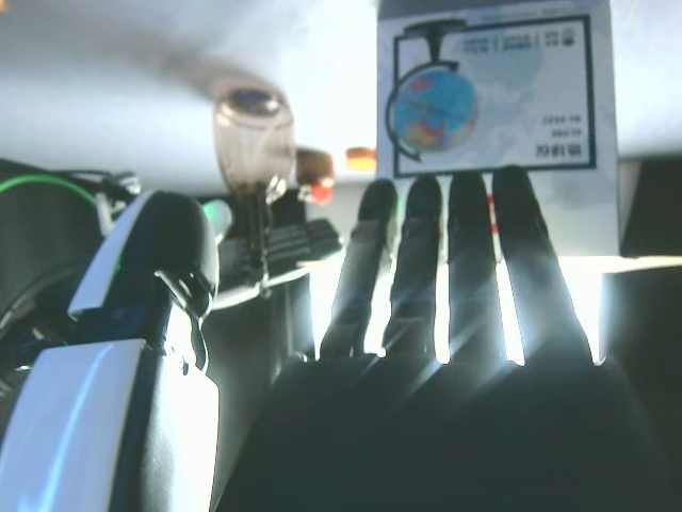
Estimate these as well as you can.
### How much distance separates the camera from the surface at (522,37) (metres)?
Maybe 0.213 meters.

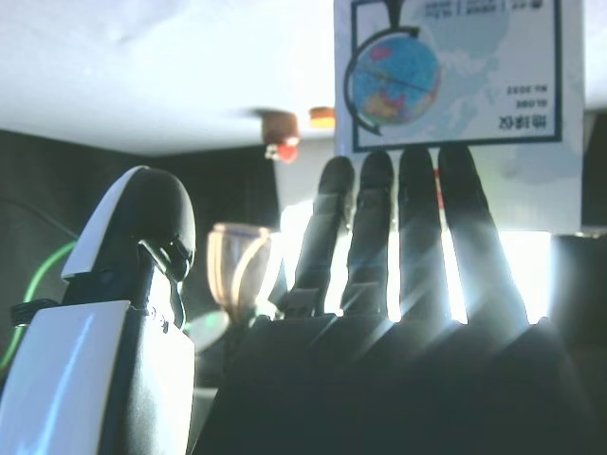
### How much distance separates the camera from the surface at (340,98) (metres)?
Maybe 0.200 meters.

